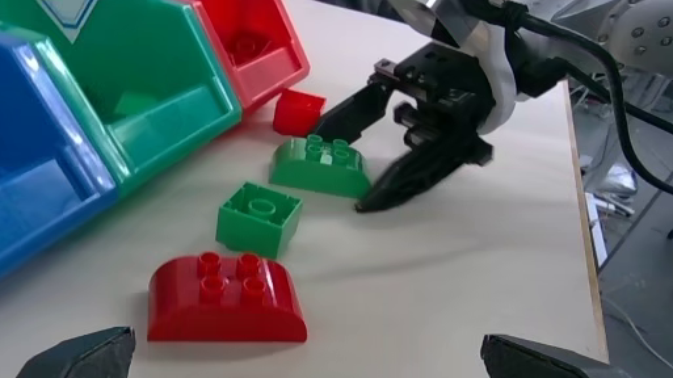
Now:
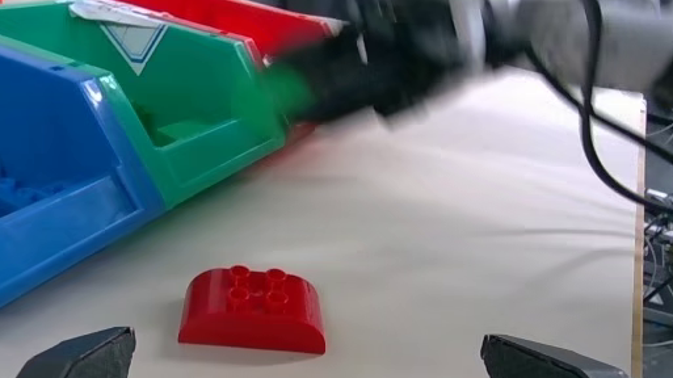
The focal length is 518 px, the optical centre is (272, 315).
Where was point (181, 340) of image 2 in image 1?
[151, 338]
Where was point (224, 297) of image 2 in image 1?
[196, 288]
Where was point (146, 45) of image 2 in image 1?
[80, 7]
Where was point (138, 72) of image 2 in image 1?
[72, 40]
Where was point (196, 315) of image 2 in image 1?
[166, 310]
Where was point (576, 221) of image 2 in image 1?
[529, 192]
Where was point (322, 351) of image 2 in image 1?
[304, 340]
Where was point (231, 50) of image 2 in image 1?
[179, 14]
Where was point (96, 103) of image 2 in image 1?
[33, 73]
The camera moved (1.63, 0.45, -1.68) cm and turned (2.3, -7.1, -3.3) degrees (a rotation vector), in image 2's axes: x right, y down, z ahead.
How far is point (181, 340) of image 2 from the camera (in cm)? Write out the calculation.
Same point in image 1: (151, 338)
Lens distortion: small
Without the rotation = (151, 338) rotated by (-2.3, 7.1, 3.3) degrees = (215, 353)
Disparity in x = 215 − 181 = 34 px
Pixels from centre = 215 − 272 = -57 px
Depth = (focal length × move right − pixels from centre × move ahead) / disparity = (518 × 1.63 − (-57) × (-1.68)) / 34 = (844.34 − 95.76) / 34 = 748.58 / 34 = 22.0 cm
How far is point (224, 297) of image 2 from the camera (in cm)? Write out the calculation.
Same point in image 1: (196, 288)
Lens distortion: small
Without the rotation = (196, 288) rotated by (-2.3, 7.1, 3.3) degrees = (262, 307)
Disparity in x = 262 − 224 = 38 px
Pixels from centre = 262 − 272 = -10 px
Depth = (focal length × move right − pixels from centre × move ahead) / disparity = (518 × 1.63 − (-10) × (-1.68)) / 38 = (844.34 − 16.8) / 38 = 827.54 / 38 = 21.8 cm
